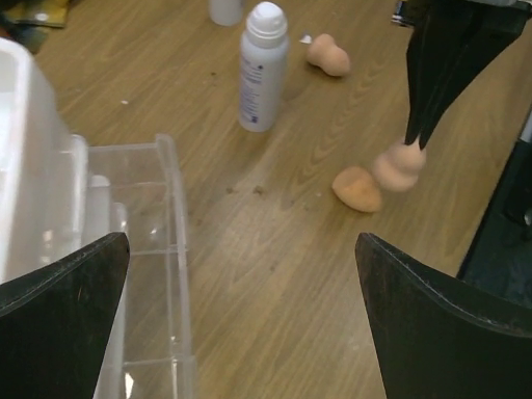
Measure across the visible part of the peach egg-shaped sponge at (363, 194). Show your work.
Actual span ≈ 5.4 cm
Endpoints: (341, 172), (378, 209)
Apparent span = sqrt((378 - 341)^2 + (209 - 172)^2) = 52 px
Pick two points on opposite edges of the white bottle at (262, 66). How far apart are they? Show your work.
Actual span ≈ 4.1 cm
Endpoints: (241, 66), (286, 67)
Apparent span = sqrt((286 - 241)^2 + (67 - 66)^2) = 45 px
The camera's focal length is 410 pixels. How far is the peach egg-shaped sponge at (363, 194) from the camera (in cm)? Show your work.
Distance from the camera = focal length * actual span / apparent span = 410 * 5.4 / 52 = 42.6 cm
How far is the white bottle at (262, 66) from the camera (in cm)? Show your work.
Distance from the camera = focal length * actual span / apparent span = 410 * 4.1 / 45 = 37.4 cm
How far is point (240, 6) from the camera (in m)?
0.512
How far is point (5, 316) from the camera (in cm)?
7.8
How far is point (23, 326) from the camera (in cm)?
8.4
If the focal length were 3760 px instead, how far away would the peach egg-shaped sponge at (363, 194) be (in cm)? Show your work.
Distance from the camera = focal length * actual span / apparent span = 3760 * 5.4 / 52 = 390.5 cm
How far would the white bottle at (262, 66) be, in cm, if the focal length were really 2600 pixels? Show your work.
Distance from the camera = focal length * actual span / apparent span = 2600 * 4.1 / 45 = 236.9 cm
